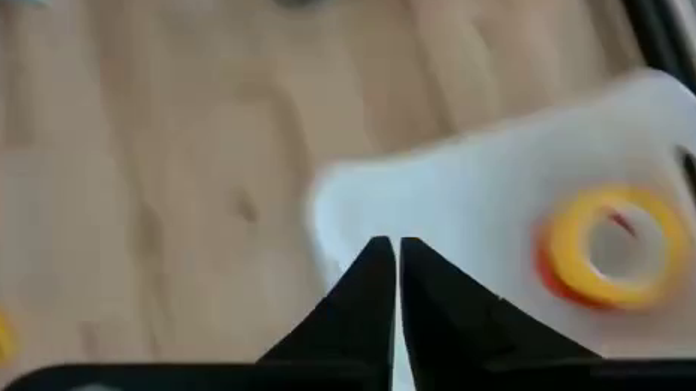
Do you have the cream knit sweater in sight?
no
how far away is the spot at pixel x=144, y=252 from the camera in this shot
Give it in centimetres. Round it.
32 centimeters
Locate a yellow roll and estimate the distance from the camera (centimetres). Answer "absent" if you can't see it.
x=616, y=244, 25 centimeters
